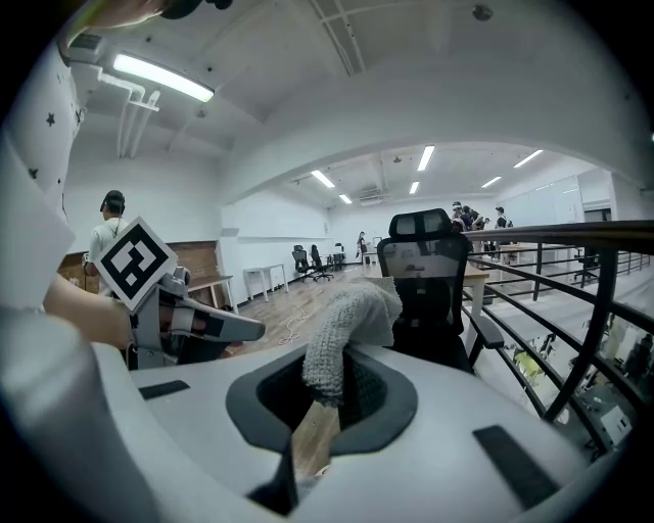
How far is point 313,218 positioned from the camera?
586.2 centimetres

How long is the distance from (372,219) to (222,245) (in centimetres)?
521.0

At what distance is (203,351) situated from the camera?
117 mm

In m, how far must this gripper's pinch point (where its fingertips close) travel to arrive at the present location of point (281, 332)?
1.989

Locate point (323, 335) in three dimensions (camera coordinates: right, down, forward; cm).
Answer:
(-0.2, 4.2, 8.5)

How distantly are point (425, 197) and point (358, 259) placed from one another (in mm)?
3692

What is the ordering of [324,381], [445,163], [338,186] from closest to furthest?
[324,381] < [445,163] < [338,186]

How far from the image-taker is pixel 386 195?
561.0 cm

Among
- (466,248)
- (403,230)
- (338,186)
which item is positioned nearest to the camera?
(466,248)

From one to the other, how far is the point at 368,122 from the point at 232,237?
9.968 ft

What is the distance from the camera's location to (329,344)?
0.081 metres

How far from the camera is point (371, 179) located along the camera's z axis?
5065 mm

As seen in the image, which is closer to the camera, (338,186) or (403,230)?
(403,230)

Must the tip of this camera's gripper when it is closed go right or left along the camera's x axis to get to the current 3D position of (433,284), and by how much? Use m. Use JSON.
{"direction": "right", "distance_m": 0.577}

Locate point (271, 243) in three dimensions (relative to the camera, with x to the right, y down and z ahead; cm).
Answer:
(-150.4, -52.8, 396.8)

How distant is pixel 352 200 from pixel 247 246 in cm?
443.8

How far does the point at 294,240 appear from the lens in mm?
4943

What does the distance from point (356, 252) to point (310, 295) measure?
3.709 m

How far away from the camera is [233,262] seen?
2847 millimetres

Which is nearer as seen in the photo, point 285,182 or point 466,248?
point 466,248

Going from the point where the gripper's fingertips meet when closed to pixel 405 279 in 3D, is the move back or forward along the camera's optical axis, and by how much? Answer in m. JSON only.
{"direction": "forward", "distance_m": 0.715}

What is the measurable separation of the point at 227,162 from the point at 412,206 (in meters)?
6.060

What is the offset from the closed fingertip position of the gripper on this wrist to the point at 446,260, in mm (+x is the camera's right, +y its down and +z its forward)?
(641, -66, 601)

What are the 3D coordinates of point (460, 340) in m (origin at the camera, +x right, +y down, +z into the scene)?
(0.690, 0.402, 0.604)

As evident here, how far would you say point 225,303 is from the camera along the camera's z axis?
2.705 m

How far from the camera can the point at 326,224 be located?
661.8 cm

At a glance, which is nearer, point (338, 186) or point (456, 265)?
point (456, 265)
